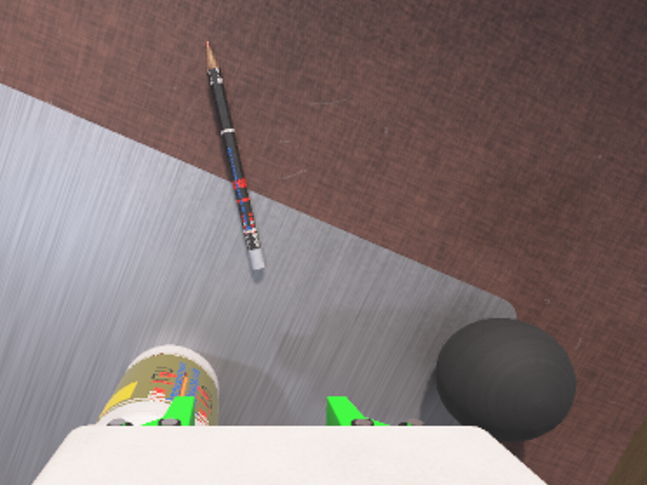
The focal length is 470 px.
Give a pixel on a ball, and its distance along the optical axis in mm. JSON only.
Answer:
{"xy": [505, 379], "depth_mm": 245}

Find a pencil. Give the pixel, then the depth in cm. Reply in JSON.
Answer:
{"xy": [233, 160], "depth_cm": 26.1}

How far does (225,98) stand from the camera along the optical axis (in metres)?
0.259

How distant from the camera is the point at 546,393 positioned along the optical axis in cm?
24.4

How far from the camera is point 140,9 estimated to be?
0.254 m

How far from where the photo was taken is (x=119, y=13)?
252mm

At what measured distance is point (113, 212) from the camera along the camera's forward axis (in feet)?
0.839

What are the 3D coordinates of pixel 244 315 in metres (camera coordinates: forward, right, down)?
(0.277, -0.049, 0.045)

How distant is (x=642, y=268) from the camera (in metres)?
0.328

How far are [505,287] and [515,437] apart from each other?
3.65 inches

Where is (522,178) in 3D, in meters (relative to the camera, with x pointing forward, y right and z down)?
(0.307, 0.109, -0.034)

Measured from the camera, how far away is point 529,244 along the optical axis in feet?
1.023

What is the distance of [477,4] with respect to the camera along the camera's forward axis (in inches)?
11.49
